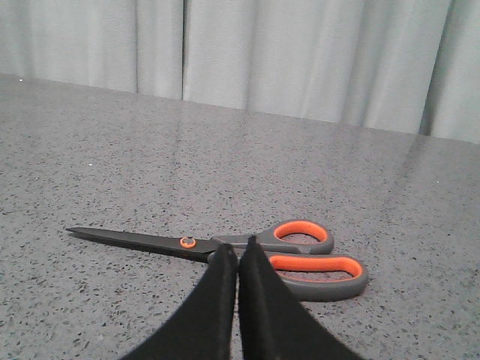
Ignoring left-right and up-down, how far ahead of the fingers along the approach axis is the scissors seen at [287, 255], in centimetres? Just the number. 11.7
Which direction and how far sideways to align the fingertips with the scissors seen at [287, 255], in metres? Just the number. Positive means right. 0.034
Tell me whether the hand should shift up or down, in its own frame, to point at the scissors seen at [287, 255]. down
